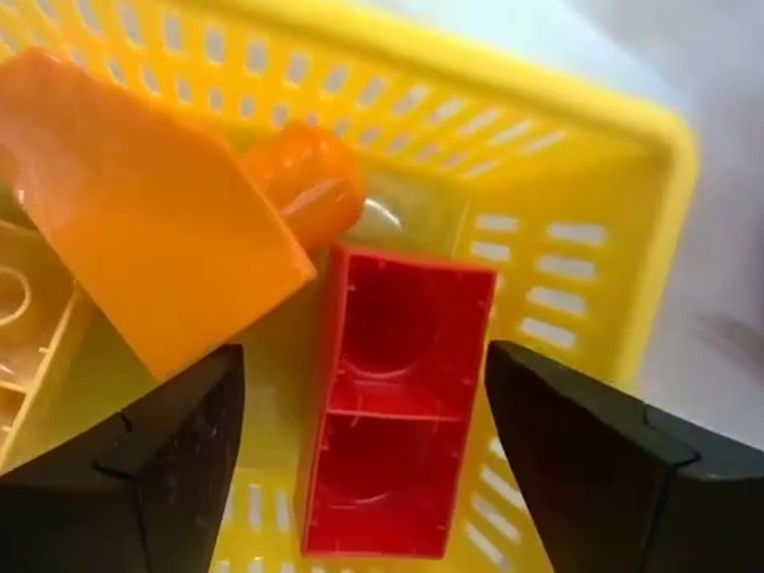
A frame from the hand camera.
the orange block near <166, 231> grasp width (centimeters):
3
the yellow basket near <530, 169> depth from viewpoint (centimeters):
12
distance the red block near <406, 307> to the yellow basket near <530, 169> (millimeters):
42
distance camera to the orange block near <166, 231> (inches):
4
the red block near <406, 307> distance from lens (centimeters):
11
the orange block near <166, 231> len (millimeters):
62
